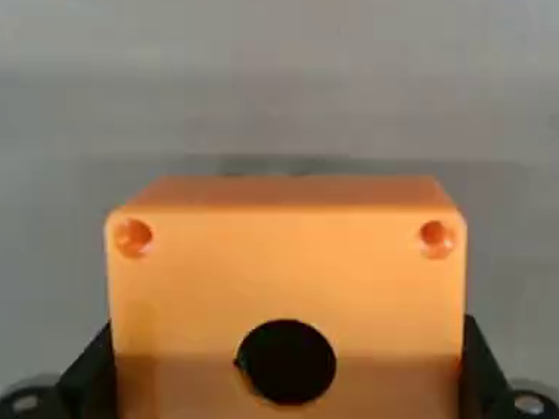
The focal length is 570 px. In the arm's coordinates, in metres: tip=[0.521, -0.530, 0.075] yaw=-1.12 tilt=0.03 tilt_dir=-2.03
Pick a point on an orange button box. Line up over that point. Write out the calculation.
Orange button box: pixel (285, 310)
Where the gripper would land: (298, 328)
Offset right in the image ≈ -0.001 m
Offset up in the image ≈ 0.021 m
Image right, in the arm's axes = (cos(yaw), sin(yaw)) = (cos(-1.12), sin(-1.12)) = (0.436, -0.900)
Image up, in the arm's axes = (-sin(yaw), cos(yaw)) = (0.900, 0.436)
Move = offset right * image right + offset up * image up = -0.001 * (0.436, -0.900) + 0.021 * (0.900, 0.436) = (0.018, 0.010) m
Goal = tip + move = (0.521, -0.530) + (0.018, 0.010) = (0.539, -0.520) m
Distance to move = sqrt(0.018^2 + 0.010^2) = 0.021 m
Lined up already (within 0.02 m)? 0.021 >= 0.02, so no
